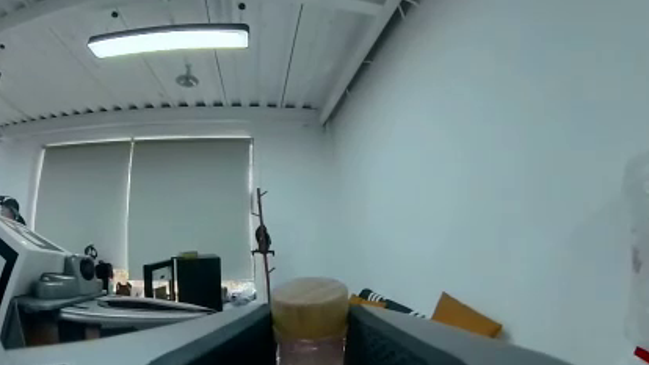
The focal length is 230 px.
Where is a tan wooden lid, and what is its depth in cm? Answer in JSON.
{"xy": [308, 303], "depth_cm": 8.8}
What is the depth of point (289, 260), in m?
2.804
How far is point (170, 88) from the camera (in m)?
2.353
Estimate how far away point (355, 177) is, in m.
2.363
